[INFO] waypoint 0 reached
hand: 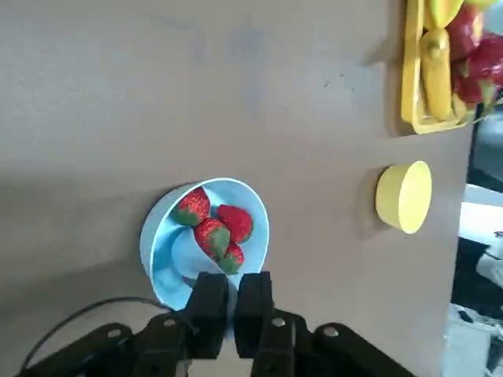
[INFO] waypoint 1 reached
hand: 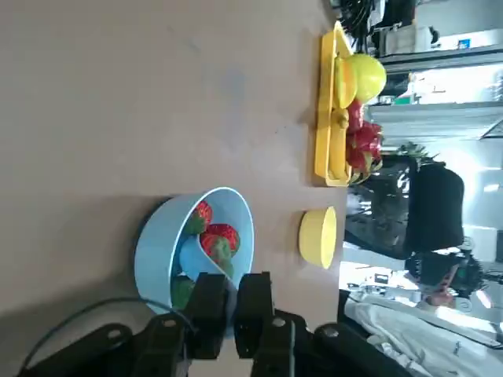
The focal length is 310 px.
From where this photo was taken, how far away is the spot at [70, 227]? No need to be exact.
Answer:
Approx. 18 centimeters.
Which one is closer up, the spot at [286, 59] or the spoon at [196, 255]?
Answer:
The spoon at [196, 255].
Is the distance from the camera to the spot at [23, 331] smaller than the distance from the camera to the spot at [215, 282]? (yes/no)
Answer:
No.
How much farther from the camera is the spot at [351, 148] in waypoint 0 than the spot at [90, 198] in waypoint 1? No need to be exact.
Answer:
24 centimeters.
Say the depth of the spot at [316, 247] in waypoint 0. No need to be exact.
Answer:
Approx. 42 centimeters.
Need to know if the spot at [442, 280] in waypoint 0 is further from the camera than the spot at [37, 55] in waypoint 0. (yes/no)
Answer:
Yes.
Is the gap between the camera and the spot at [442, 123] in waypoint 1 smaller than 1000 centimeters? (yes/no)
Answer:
Yes.
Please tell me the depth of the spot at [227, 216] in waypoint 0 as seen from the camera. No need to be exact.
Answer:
Approx. 28 centimeters.
